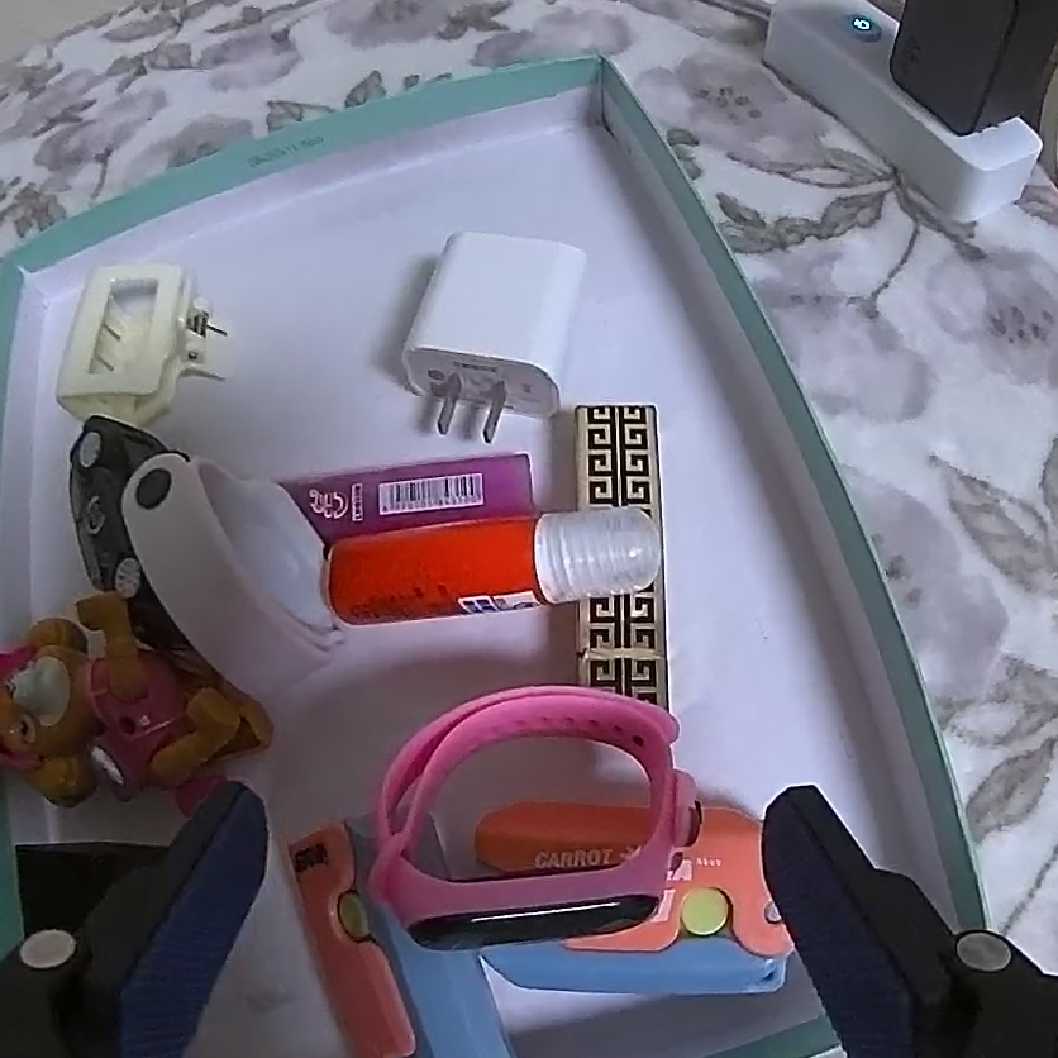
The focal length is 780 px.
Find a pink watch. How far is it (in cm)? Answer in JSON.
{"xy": [447, 914], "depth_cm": 12.1}
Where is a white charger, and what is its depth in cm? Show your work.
Pixel: (490, 337)
Edge pixels: (414, 321), (566, 350)
Size in pixels = sqrt((566 - 414)^2 + (350 - 321)^2) = 155 px
Real size: about 4.0 cm
Depth = focal length * real size / size in pixels = 780 * 4.0 / 155 = 20.1 cm
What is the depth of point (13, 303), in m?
0.23
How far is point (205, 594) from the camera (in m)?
0.15
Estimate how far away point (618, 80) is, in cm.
22.0
